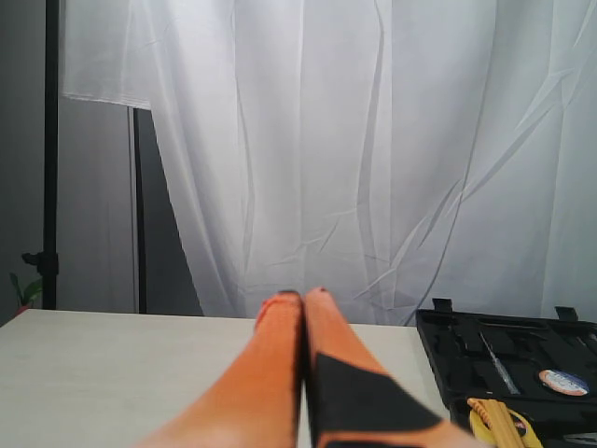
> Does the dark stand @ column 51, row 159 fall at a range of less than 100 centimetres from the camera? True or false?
True.
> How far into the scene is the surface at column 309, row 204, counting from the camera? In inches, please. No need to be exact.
~28 inches.
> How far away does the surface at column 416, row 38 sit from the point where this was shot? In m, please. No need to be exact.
~0.63 metres.
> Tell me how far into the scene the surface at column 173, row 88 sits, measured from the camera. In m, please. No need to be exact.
~0.69 metres.
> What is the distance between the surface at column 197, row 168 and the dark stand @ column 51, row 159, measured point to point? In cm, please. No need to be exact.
~24 centimetres.
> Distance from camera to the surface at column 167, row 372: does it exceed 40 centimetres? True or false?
True.
